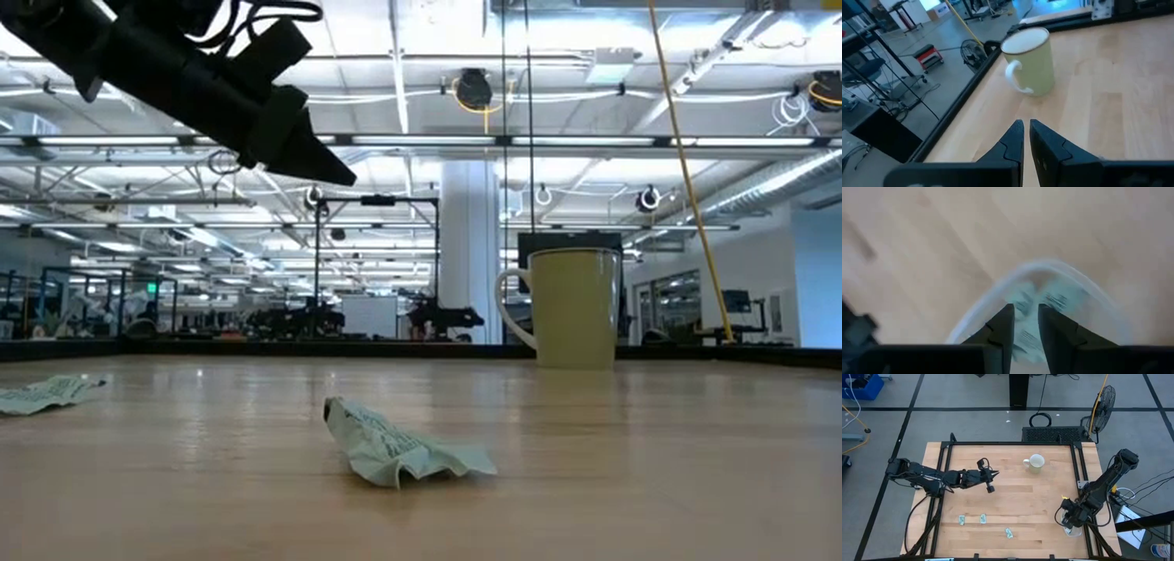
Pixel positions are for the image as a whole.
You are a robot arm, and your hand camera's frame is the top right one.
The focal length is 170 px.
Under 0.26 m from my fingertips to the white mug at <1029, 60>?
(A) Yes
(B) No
A

